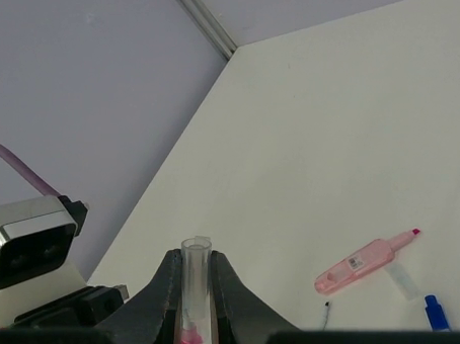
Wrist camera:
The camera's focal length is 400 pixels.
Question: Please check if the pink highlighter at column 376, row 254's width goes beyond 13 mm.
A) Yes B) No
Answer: A

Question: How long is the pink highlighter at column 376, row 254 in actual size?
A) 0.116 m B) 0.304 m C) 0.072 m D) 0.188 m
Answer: A

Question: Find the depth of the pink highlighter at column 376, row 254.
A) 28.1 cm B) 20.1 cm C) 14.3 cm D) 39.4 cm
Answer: D

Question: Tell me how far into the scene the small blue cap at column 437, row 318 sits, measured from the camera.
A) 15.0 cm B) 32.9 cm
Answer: B

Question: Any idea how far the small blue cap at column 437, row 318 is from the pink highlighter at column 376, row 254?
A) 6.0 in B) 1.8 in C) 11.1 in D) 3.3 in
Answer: D

